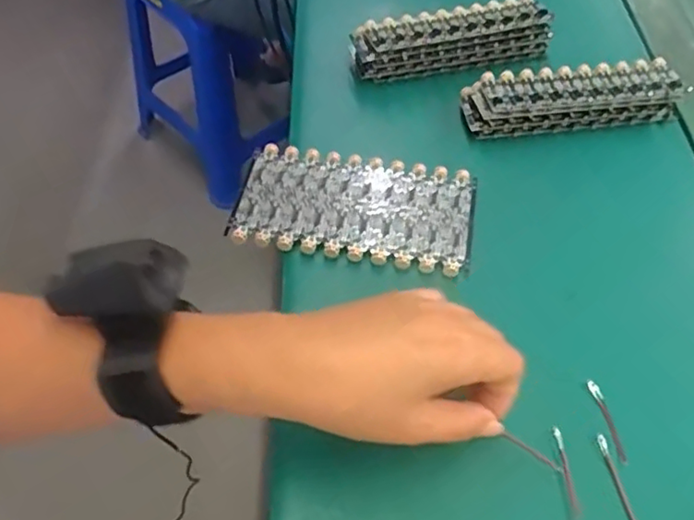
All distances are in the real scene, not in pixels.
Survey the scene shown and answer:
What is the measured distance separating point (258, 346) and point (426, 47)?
1.023 ft

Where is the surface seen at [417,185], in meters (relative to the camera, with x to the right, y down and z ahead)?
(0.050, -0.053, 0.437)

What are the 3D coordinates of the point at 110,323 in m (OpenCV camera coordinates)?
(-0.113, 0.030, 0.292)

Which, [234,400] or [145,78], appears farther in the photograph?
[145,78]

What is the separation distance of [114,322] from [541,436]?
0.233 meters

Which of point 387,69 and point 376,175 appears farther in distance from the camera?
point 387,69

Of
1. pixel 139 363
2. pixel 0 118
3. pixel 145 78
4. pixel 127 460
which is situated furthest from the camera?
pixel 0 118

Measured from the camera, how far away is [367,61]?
490 millimetres

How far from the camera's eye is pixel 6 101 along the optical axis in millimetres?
1598

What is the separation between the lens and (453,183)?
0.438 m

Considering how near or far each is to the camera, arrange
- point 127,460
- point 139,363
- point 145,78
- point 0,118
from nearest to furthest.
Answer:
point 139,363 → point 127,460 → point 145,78 → point 0,118

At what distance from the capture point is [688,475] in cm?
32.5

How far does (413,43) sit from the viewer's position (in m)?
0.487

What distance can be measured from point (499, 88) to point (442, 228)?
13.3 centimetres

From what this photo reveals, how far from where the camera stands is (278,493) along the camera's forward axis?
0.325 meters

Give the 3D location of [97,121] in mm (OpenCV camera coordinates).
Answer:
(-648, -361, 1592)

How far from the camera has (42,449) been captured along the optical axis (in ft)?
2.480

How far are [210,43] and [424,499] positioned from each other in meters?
1.013

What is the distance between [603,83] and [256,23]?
0.736m

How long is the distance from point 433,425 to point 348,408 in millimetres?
43

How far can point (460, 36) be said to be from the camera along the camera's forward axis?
0.495 meters

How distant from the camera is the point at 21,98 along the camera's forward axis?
1604 millimetres
